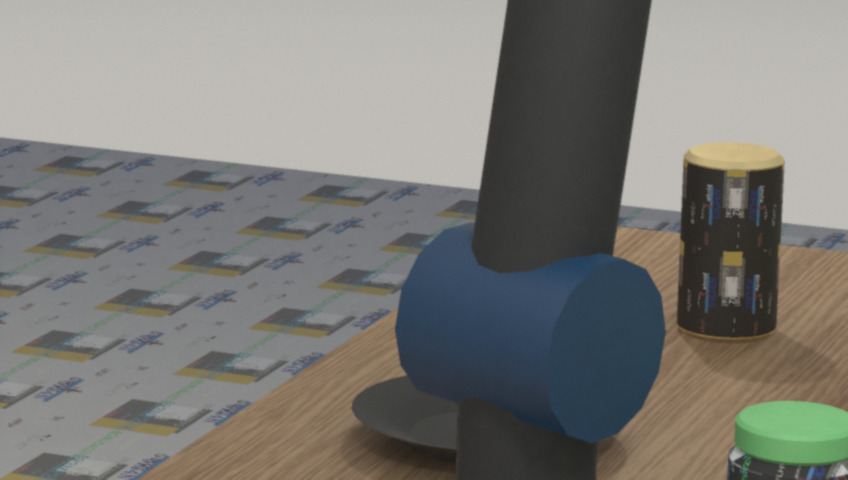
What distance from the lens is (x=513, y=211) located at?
1.491m

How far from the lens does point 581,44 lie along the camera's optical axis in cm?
147.8

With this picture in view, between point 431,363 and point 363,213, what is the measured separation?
475.5cm

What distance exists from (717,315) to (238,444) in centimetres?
37.8

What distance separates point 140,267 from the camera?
19.131 feet

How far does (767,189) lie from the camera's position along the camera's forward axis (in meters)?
2.036

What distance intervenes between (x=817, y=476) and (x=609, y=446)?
33.9 centimetres

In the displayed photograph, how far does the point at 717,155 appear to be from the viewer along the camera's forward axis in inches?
80.52

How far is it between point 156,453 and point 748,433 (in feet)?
10.844

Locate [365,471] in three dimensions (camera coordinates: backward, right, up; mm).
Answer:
(-1789, -33, -132)

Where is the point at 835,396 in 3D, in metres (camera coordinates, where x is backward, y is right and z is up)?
(-1.949, 0.255, -0.097)

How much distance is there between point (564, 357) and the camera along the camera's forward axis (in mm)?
1472

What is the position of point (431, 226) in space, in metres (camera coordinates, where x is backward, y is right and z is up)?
(-6.178, 0.015, 0.027)

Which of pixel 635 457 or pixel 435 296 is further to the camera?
pixel 635 457

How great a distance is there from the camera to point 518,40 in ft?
4.891

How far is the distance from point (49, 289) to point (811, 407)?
420.3 centimetres

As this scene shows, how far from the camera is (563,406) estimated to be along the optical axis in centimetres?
147.9

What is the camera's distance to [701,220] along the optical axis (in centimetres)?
204.2

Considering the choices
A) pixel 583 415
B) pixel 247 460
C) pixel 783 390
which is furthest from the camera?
pixel 783 390

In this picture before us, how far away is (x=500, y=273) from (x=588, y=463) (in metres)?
0.107

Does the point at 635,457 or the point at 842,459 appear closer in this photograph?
the point at 842,459

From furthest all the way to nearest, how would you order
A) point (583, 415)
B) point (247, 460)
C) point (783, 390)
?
point (783, 390)
point (247, 460)
point (583, 415)
